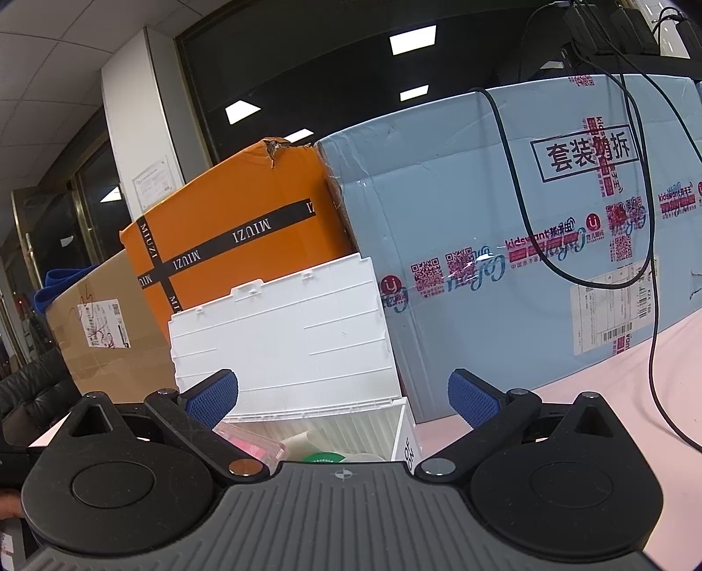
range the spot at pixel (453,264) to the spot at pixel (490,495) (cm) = 23.1
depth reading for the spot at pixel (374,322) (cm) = 21.5
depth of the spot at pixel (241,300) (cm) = 25.6
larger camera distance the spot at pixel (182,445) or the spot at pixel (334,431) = spot at pixel (334,431)
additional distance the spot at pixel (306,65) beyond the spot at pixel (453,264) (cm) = 270.8
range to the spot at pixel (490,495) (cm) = 4.5
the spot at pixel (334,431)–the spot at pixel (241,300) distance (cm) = 12.5
